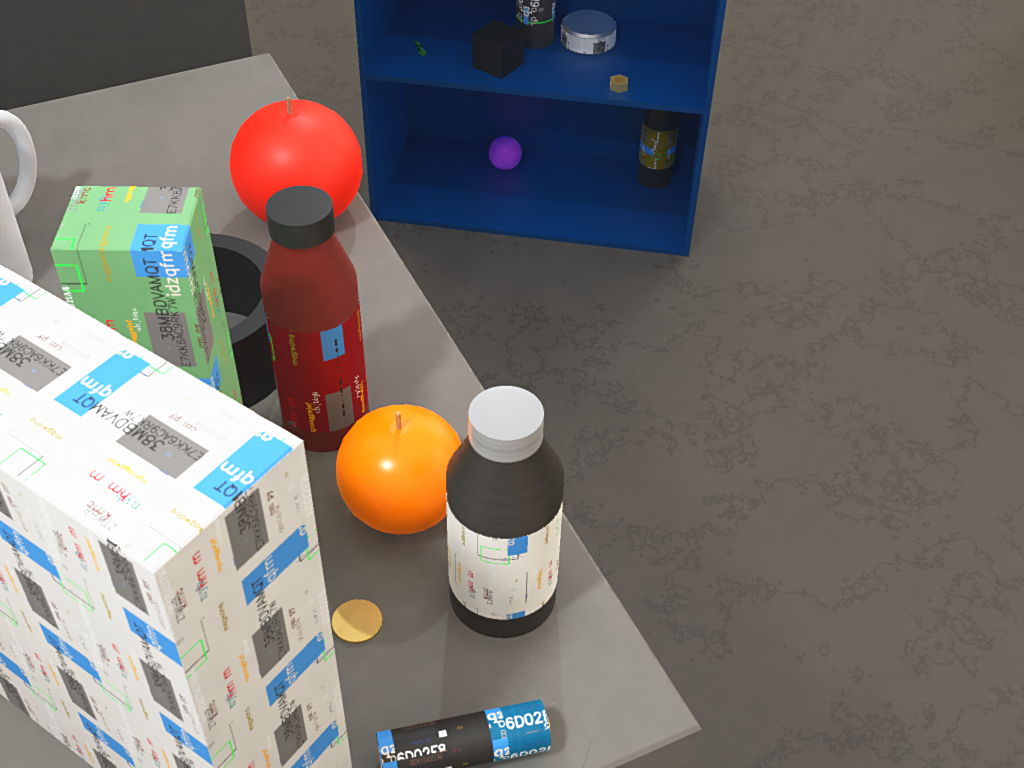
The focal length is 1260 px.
- the coin @ (357, 621) observed depth: 573mm
- measured depth of the battery @ (467, 738): 513mm
- the spot at pixel (1010, 267) depth: 2030mm
- Euclidean distance the bottle @ (313, 320) to the spot at pixel (241, 178): 191mm
